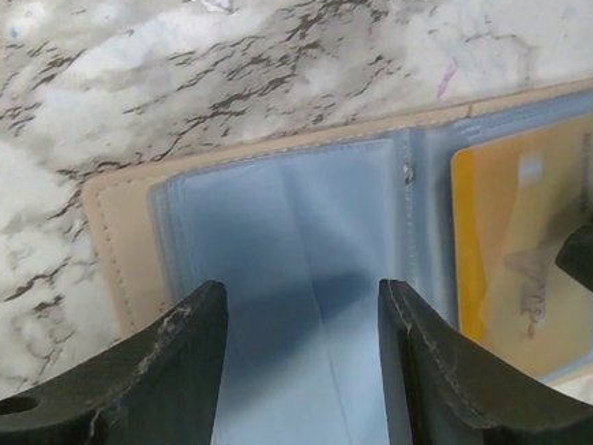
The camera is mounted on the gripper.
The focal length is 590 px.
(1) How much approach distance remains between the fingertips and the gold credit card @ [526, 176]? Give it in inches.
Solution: Approx. 1.6 inches
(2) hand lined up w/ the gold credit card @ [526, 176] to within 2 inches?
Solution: No
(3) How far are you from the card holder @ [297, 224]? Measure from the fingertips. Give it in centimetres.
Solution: Approx. 1.9 centimetres
